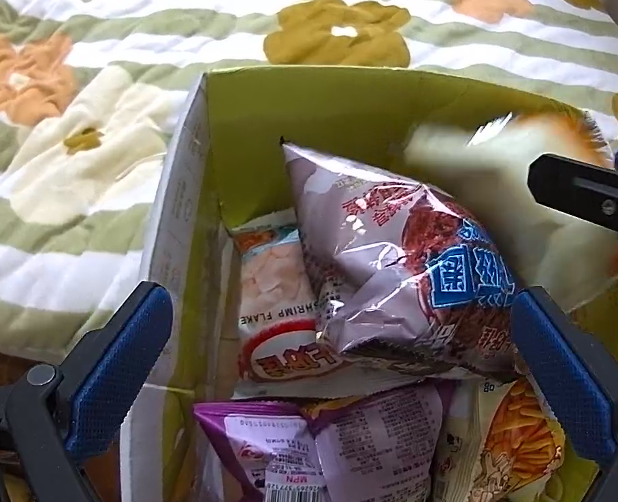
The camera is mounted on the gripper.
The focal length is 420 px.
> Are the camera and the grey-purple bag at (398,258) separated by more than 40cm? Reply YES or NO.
NO
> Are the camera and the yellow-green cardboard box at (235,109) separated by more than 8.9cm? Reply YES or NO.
YES
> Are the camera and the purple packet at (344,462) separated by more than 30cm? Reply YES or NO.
NO
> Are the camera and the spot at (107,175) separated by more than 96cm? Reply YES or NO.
NO
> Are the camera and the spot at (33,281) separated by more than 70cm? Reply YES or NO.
NO
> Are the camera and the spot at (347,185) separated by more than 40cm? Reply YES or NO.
NO
